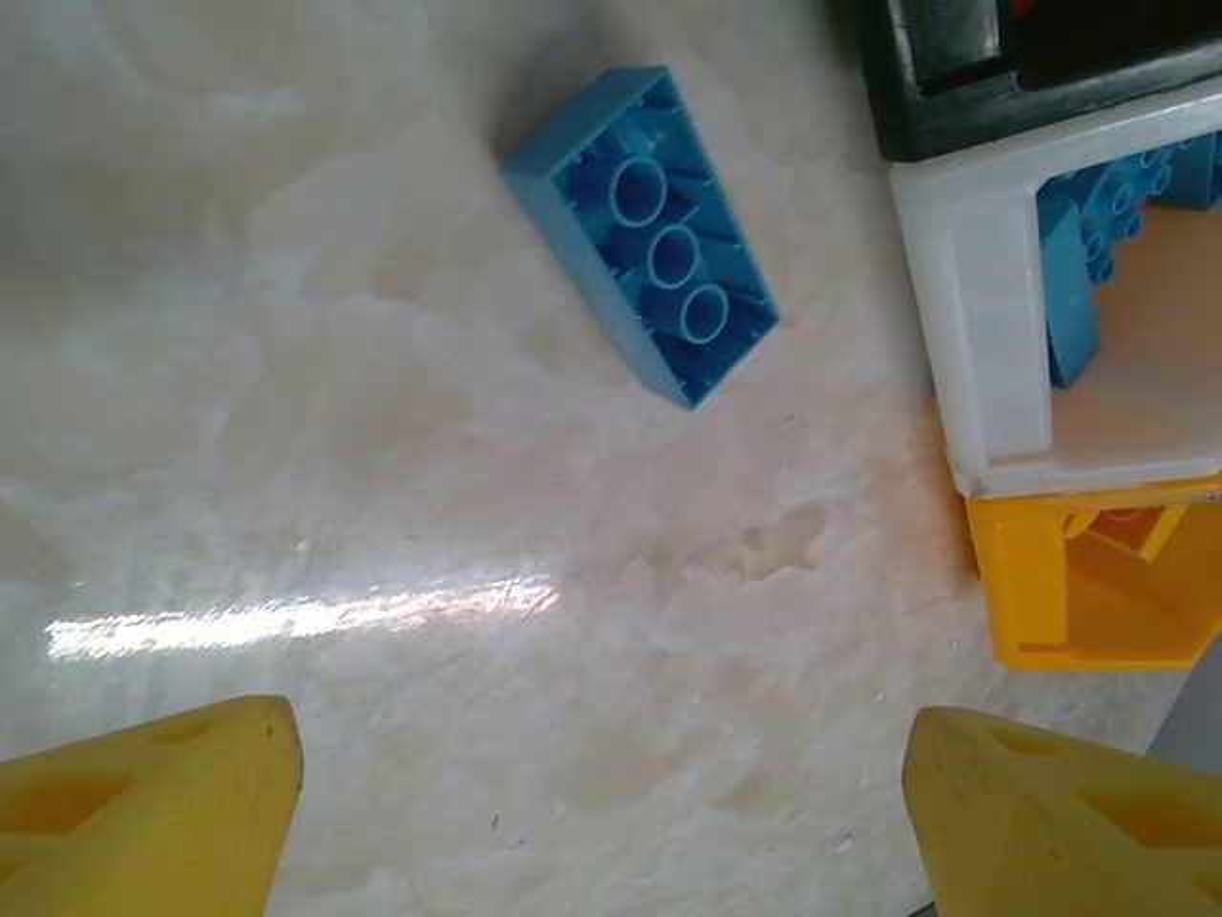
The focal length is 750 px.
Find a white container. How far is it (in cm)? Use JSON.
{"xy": [1138, 421], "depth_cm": 22.3}
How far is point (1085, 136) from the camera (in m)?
0.153
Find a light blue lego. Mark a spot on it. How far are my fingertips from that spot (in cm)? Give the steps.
Where the fingertips would meet: at (604, 739), depth ≈ 9.4 cm
Light blue lego: at (613, 180), depth ≈ 13.8 cm
Forward = object depth - fingertip depth = 13.8 - 9.4 = 4.4 cm
Right of the fingertips ≈ 0.2 cm
Down from the fingertips ≈ -8.7 cm
Total distance = √(forward² + right² + down²) = √(4.4² + 0.2² + (-8.7)²) = 9.8 cm
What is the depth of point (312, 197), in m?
0.133
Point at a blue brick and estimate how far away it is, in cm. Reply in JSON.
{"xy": [1072, 310], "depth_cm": 22.3}
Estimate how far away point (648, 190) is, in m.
0.146
